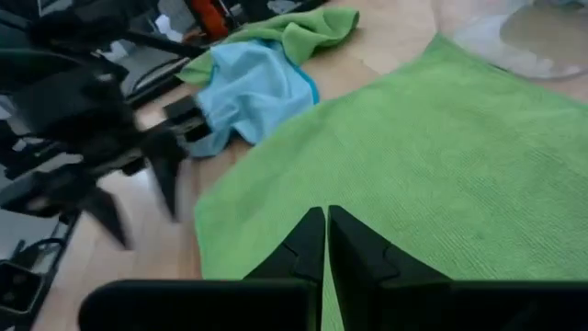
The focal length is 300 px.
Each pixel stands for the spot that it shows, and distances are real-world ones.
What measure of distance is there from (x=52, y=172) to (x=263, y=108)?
213 millimetres

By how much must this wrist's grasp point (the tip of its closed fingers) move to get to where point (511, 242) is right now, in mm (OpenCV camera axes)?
(108, 23, 52)

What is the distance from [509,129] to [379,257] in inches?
8.05

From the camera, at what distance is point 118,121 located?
0.260 meters

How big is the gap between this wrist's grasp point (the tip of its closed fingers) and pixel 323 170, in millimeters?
155

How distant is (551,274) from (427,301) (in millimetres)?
153

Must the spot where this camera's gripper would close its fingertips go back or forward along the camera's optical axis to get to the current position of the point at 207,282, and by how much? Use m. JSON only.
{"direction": "back", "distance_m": 0.074}

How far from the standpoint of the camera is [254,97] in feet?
1.234

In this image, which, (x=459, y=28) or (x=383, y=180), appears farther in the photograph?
(x=459, y=28)

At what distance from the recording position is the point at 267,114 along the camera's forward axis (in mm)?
346

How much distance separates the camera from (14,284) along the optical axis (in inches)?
11.01

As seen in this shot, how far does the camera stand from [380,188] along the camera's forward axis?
0.224 m

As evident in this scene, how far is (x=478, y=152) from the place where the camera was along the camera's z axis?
0.210m

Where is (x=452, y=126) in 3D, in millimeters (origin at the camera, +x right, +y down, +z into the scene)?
(125, -32, 236)

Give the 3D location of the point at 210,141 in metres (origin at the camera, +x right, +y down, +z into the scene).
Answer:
(-0.098, -0.030, 0.344)

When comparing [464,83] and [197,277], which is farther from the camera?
[464,83]

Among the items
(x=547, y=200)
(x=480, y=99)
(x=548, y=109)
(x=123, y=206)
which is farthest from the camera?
(x=123, y=206)

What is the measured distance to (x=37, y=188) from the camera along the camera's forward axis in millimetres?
241

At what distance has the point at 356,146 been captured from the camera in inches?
10.52

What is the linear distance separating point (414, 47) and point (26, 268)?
47.6 cm

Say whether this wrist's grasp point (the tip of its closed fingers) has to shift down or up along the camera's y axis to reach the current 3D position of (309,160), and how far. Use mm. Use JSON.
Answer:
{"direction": "up", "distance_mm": 25}

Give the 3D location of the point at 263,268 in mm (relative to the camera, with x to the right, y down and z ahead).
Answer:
(-7, 21, 62)

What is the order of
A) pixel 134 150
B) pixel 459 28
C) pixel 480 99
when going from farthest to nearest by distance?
pixel 459 28
pixel 134 150
pixel 480 99

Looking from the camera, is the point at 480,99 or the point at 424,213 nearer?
the point at 424,213

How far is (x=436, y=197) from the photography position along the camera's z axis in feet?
0.653

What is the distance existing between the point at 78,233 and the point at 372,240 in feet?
1.351

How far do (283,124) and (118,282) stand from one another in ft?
0.961
